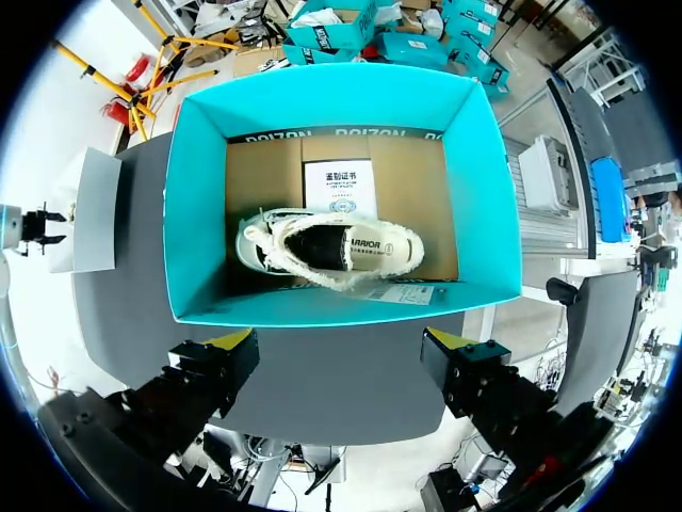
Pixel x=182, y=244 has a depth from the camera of 22.1cm.
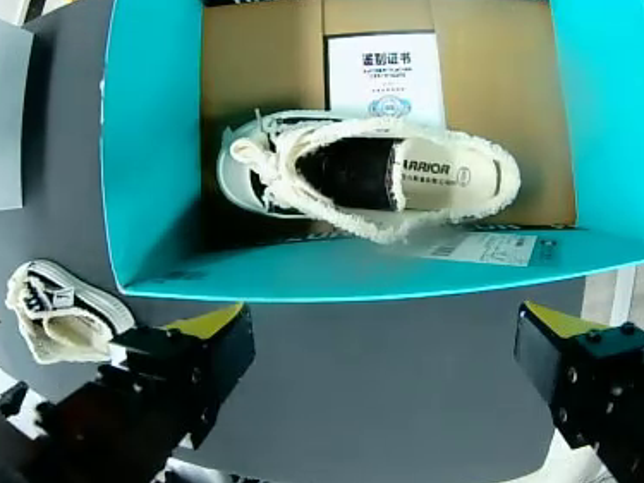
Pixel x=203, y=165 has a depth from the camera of 35.9cm.
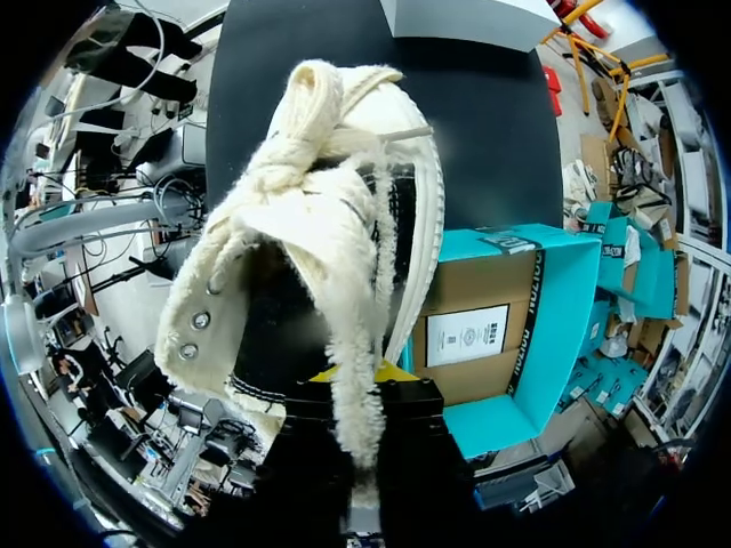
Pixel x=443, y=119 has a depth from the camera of 31.6cm.
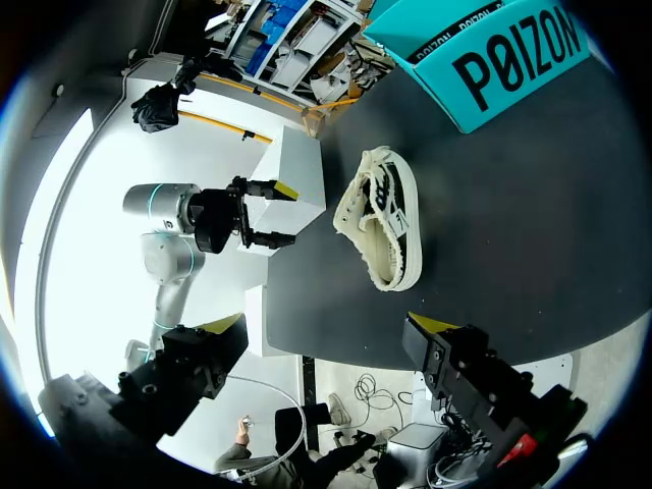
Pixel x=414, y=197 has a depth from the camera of 32.8cm.
